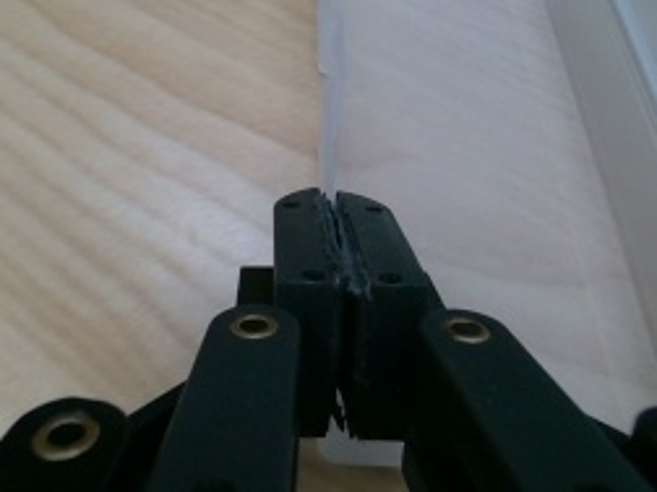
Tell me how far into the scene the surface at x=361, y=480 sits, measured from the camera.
Around 9.4cm.
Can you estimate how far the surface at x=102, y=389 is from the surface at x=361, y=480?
Around 4.9cm.
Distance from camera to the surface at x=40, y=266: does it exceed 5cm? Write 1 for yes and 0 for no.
1
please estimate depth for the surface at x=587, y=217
Around 12.5cm.
